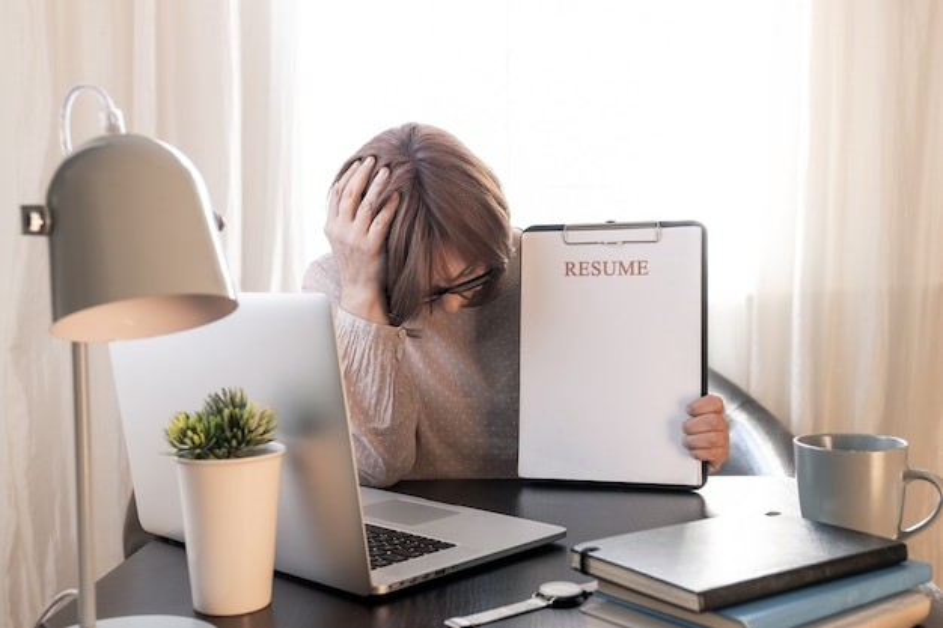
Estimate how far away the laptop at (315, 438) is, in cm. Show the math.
Opposite edges: (142, 527), (562, 527)
Physical size ≈ 34.5 cm
Size in the image = 562 − 142 = 420 px
Focal length ≈ 1040 px
Distance from the camera = focal length × physical size ÷ size in the image = 1040 × 34.5 ÷ 420 = 85.4 cm
